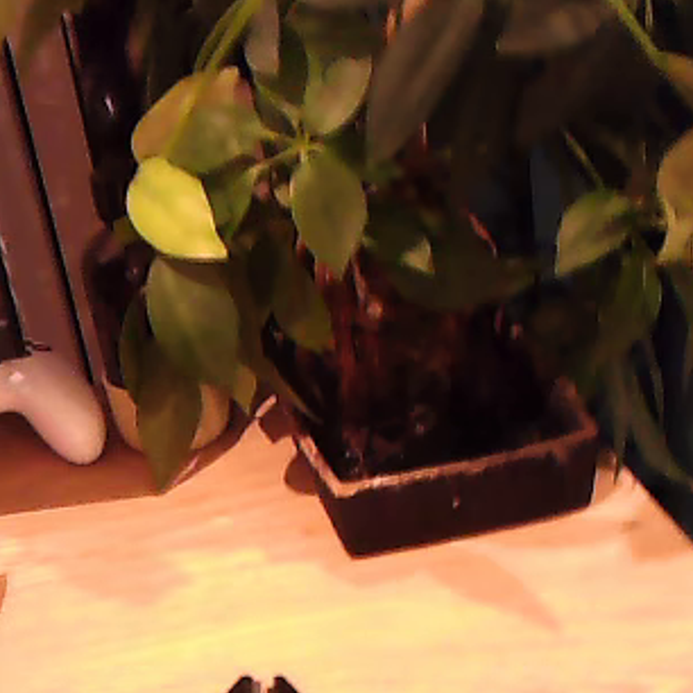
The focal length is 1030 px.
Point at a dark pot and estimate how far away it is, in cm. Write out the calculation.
Pixel: (533, 483)
Endpoints: (317, 487), (596, 451)
Apparent size = √((596 − 317)² + (487 − 451)²) = 281 px
Physical size ≈ 12.1 cm
Depth = focal length × physical size ÷ apparent size = 1030 × 12.1 ÷ 281 = 44.4 cm
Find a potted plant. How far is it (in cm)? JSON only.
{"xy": [392, 109], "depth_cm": 34.8}
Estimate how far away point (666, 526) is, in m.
0.451
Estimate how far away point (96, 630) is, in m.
0.445
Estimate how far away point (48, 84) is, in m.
0.787
